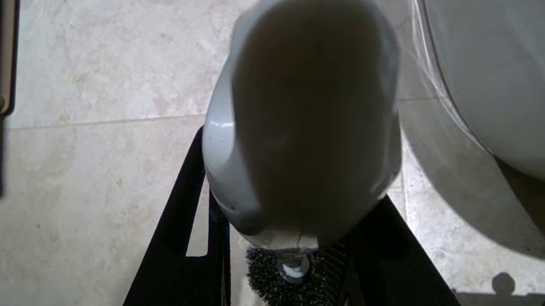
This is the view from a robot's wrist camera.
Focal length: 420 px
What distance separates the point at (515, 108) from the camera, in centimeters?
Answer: 44.6 centimeters.
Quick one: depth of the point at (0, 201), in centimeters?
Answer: 58.3 centimeters.
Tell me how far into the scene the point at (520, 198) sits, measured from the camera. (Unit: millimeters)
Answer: 553 millimeters.
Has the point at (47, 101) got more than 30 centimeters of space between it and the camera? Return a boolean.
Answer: True
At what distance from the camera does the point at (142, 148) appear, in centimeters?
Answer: 58.3 centimeters.
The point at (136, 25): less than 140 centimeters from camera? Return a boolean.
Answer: True
